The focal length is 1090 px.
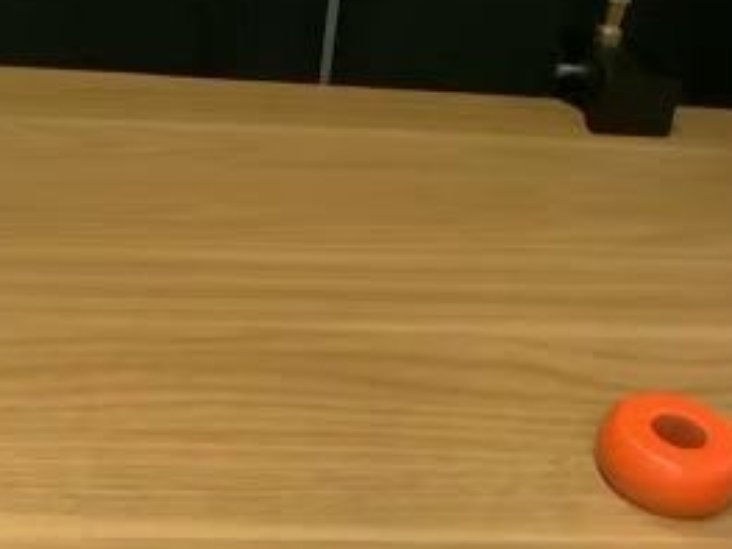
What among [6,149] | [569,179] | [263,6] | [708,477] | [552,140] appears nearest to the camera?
[708,477]

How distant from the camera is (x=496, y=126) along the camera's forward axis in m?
0.602

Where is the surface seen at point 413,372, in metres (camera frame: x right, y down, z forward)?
(0.016, 0.034, 0.393)

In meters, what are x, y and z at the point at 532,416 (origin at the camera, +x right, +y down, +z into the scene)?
(0.055, 0.048, 0.381)

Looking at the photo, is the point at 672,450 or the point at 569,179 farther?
the point at 569,179

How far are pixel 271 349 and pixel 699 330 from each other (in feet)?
0.565

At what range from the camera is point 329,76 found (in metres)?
0.727

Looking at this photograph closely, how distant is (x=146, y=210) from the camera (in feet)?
1.520

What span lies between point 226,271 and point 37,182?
0.108 meters

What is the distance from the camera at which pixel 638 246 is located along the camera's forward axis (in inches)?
19.79

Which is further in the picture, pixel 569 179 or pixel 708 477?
pixel 569 179

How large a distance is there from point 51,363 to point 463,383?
0.143 m

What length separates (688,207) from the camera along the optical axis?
54.6 cm

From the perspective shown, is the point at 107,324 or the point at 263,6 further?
the point at 263,6

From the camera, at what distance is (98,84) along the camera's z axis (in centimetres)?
57.8

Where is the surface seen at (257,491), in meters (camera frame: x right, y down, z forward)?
(-0.033, 0.065, 0.326)

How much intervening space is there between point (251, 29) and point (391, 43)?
0.301 feet

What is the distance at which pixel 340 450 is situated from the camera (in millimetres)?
349

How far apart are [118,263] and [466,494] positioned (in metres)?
0.168

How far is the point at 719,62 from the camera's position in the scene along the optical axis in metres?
0.776

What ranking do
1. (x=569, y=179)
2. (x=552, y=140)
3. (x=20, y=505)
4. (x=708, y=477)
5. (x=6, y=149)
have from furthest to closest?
(x=552, y=140)
(x=569, y=179)
(x=6, y=149)
(x=708, y=477)
(x=20, y=505)

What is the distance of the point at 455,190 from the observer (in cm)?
52.4
